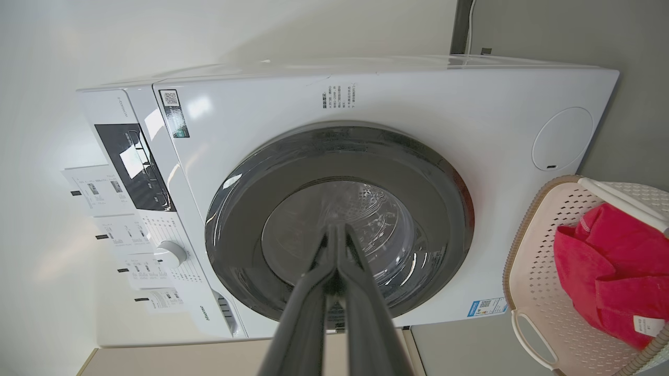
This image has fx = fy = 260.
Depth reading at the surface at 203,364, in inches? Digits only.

53.5

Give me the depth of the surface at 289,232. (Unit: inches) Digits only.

20.4

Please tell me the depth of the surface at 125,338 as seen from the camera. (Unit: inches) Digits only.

56.5

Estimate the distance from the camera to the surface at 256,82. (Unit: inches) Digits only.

13.8

